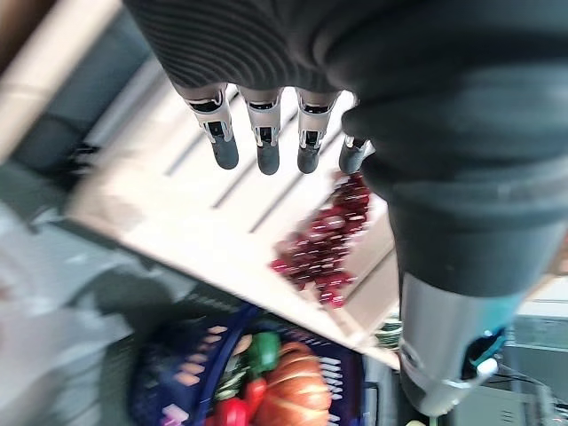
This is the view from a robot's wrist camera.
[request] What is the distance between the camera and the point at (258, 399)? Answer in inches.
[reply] Approx. 23.0 in
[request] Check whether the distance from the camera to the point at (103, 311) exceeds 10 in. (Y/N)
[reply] Y
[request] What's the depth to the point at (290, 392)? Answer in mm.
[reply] Approx. 573 mm
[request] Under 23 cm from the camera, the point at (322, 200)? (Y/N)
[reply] N
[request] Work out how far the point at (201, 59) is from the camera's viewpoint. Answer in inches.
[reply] Approx. 3.0 in
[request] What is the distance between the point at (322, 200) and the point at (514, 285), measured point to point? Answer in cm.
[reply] Approx. 38.5 cm
